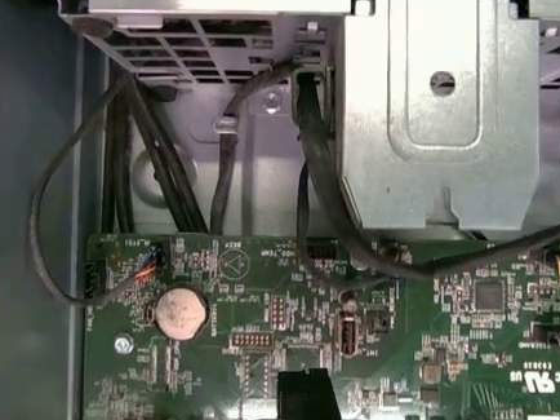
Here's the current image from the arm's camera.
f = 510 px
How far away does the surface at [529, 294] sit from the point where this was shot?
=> Approx. 20.7 cm.
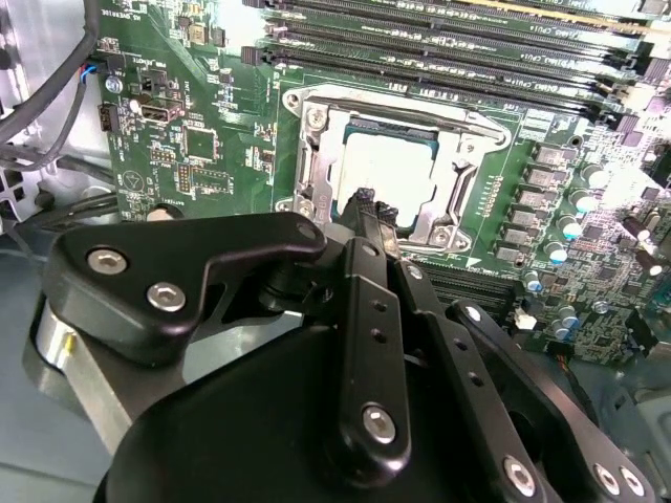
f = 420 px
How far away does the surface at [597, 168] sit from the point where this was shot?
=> Approx. 17.9 cm.
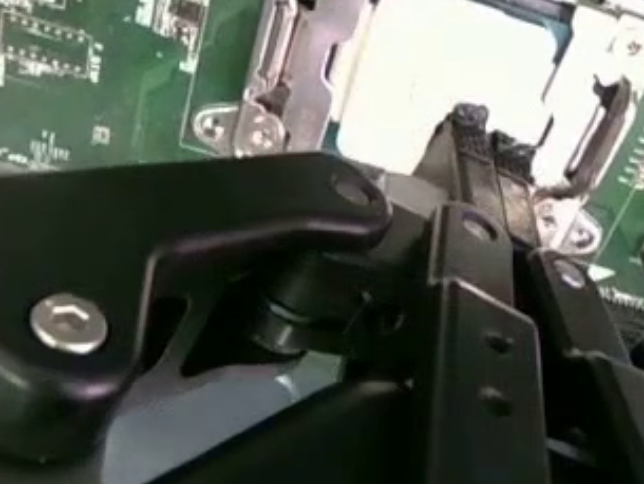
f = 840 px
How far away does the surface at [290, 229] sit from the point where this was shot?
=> Approx. 10.1 cm.
